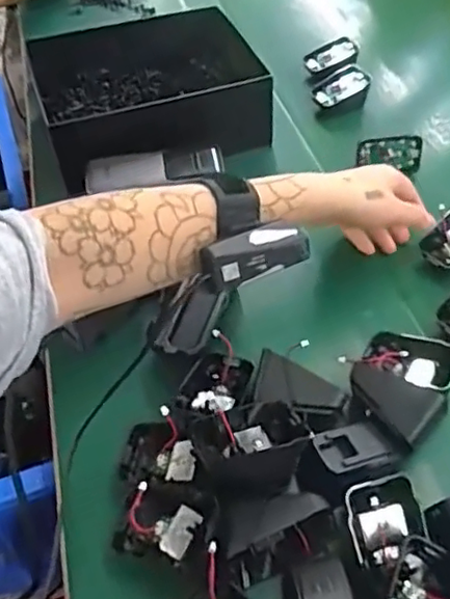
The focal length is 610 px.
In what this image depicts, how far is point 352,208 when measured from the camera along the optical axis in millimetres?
471

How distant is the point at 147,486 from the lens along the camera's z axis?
1.304 feet

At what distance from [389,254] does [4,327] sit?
1.292 ft

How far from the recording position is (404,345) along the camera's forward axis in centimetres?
46.5

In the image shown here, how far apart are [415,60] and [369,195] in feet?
3.068

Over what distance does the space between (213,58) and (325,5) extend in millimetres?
938

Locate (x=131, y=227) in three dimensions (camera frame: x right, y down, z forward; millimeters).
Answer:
(-57, -45, 377)

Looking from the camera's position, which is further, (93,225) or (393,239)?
(393,239)

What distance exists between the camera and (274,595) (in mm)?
382

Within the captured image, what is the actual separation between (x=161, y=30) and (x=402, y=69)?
29.60 inches

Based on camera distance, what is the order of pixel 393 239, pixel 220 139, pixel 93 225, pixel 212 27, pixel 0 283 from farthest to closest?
pixel 212 27 → pixel 220 139 → pixel 393 239 → pixel 93 225 → pixel 0 283

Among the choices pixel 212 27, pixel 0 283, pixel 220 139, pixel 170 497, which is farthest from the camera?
pixel 212 27

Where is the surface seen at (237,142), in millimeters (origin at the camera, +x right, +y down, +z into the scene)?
(14, -174, 664)

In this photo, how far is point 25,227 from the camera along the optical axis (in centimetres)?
34.3

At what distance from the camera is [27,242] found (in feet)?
1.105

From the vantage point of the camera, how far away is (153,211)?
390 mm

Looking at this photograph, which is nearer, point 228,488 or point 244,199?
point 228,488

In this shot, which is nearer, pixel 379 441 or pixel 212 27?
pixel 379 441

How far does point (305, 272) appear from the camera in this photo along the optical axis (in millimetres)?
558

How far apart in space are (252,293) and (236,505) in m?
0.204

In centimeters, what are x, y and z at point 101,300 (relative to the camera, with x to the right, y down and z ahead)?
(-7.7, 0.0, 38.9)

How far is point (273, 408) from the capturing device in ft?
1.370

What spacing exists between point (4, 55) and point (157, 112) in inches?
24.20
